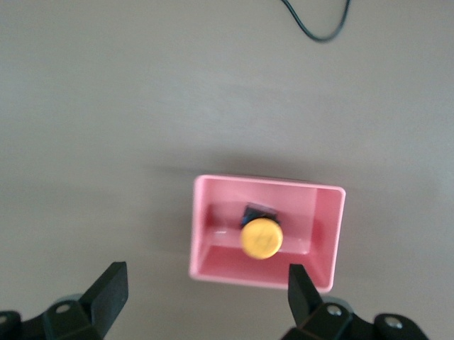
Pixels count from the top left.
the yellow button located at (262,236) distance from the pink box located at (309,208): 10cm
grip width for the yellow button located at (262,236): 4cm
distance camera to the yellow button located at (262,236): 26cm
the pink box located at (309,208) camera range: 34cm
